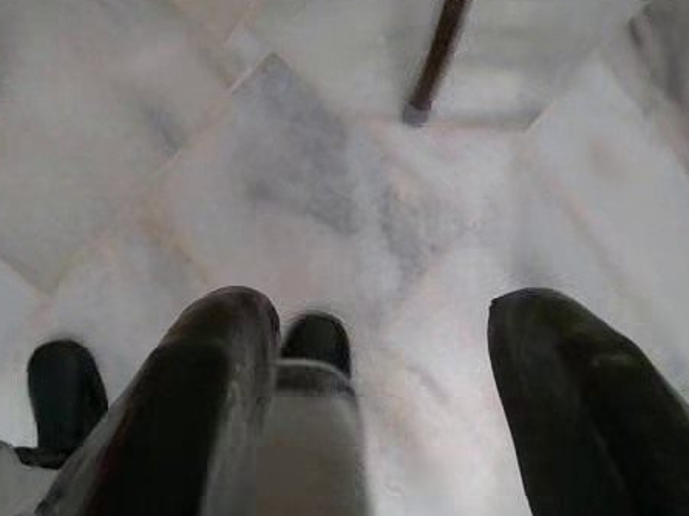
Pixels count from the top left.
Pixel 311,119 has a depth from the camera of 65 centimetres.
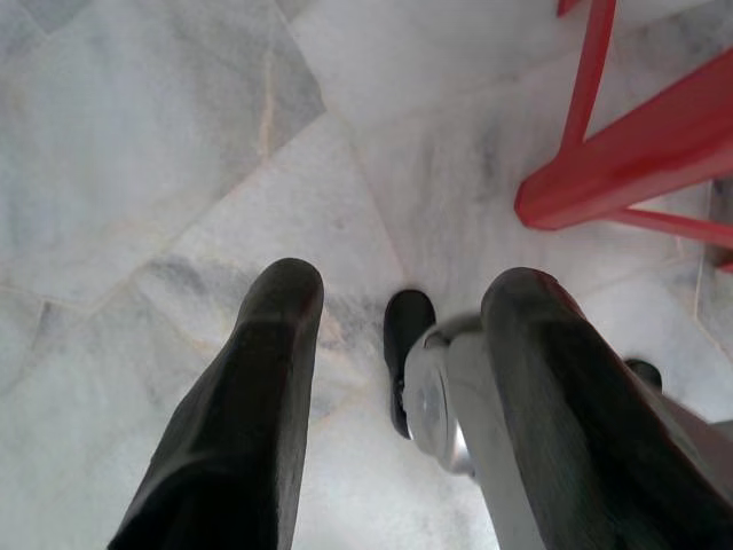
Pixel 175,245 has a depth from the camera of 65 centimetres.
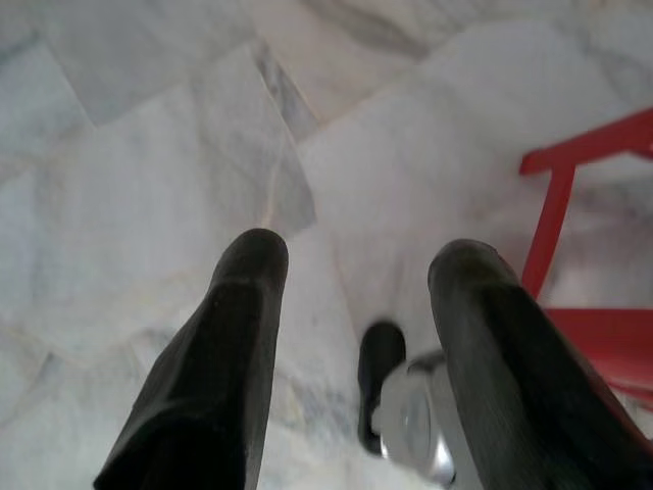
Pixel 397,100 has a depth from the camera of 70 centimetres.
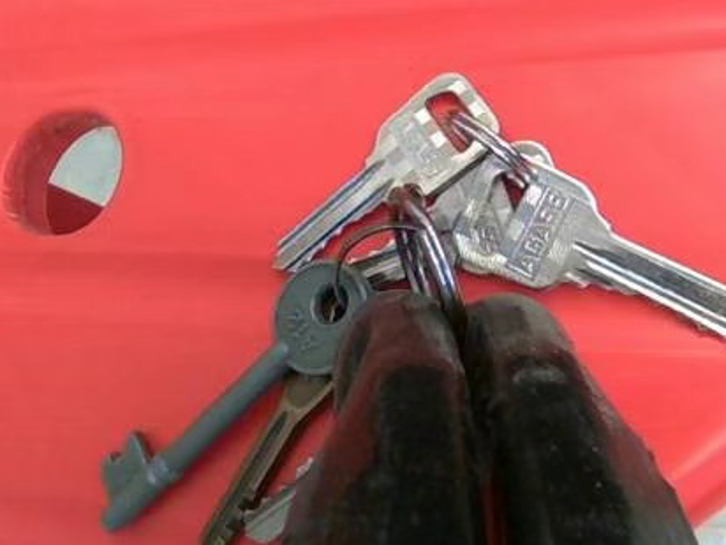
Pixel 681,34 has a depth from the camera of 12 centimetres.
